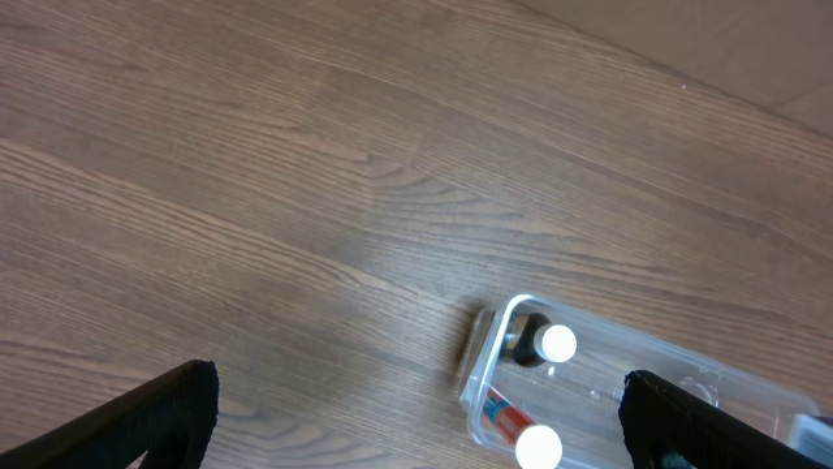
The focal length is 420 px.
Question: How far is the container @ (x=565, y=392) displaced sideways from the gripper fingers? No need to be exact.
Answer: 0.16 meters right.

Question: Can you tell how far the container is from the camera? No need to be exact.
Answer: Roughly 0.46 meters.

